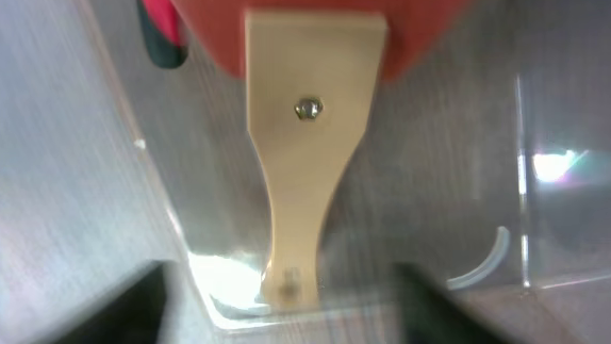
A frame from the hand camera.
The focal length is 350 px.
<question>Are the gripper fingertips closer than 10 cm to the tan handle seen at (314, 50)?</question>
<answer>yes</answer>
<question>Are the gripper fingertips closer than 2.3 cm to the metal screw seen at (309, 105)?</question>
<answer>no</answer>
